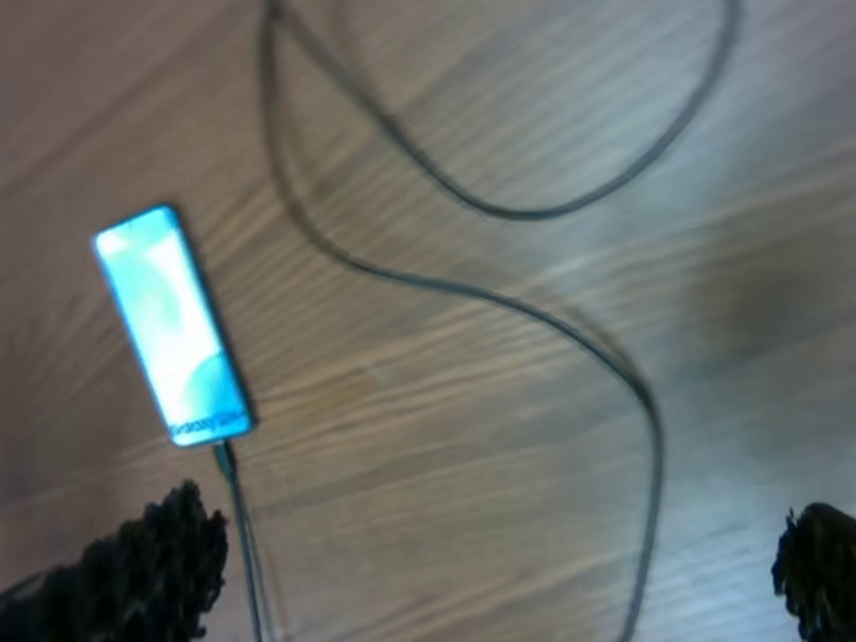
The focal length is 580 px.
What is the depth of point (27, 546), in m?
0.492
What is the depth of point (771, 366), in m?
0.285
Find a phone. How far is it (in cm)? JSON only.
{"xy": [141, 246], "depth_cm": 37.5}
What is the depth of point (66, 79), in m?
0.377
